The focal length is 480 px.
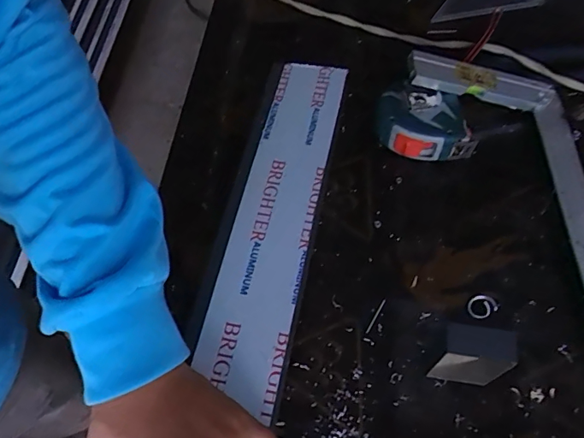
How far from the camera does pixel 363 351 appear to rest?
39.9 centimetres

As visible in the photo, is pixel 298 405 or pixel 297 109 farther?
pixel 297 109

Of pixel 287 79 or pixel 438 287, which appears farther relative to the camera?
pixel 287 79

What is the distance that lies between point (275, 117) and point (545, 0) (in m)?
0.353

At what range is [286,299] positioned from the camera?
0.362 meters

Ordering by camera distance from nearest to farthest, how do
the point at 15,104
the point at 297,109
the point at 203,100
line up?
the point at 15,104 → the point at 297,109 → the point at 203,100

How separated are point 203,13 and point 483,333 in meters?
1.625

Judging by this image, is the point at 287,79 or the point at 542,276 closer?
the point at 542,276

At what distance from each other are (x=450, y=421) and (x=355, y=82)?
1.135ft

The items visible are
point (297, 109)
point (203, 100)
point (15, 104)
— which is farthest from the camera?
point (203, 100)

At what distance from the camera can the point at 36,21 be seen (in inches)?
10.39

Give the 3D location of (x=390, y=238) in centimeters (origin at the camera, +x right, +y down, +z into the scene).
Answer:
(9.0, 1.8, 44.3)

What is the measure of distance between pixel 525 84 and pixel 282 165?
267mm

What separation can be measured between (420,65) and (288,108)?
0.130 metres

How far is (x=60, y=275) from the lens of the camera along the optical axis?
0.283m

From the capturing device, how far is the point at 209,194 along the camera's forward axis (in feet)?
1.539

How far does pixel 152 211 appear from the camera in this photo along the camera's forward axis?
0.312m

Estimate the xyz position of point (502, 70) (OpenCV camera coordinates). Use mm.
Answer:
(214, -151, 491)

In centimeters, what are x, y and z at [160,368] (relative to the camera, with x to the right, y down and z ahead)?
(-8.0, 9.0, 29.3)

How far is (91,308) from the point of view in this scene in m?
0.272

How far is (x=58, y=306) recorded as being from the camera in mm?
279

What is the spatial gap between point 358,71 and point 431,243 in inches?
8.50

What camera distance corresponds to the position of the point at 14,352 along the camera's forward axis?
0.435 meters
